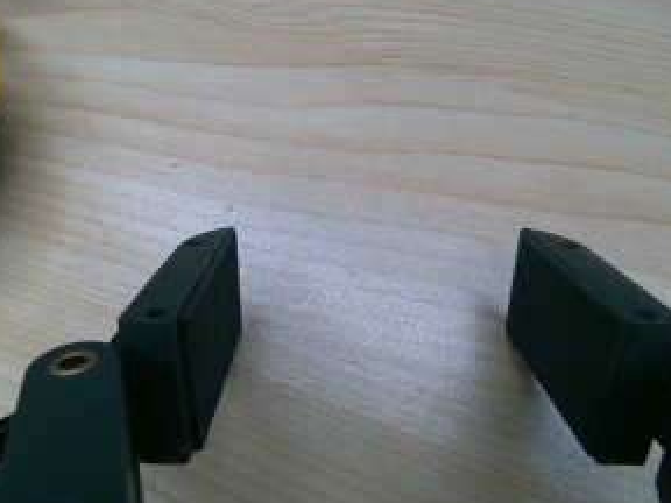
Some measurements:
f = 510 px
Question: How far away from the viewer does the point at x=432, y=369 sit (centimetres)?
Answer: Around 10.5 cm

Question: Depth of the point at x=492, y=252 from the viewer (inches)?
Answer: Around 4.7 in

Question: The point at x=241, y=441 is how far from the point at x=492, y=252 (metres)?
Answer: Around 0.069 m

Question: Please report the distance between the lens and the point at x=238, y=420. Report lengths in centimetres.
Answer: Around 10.0 cm

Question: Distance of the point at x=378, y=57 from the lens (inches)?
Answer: Around 5.9 in

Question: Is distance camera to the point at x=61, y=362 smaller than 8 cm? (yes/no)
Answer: Yes

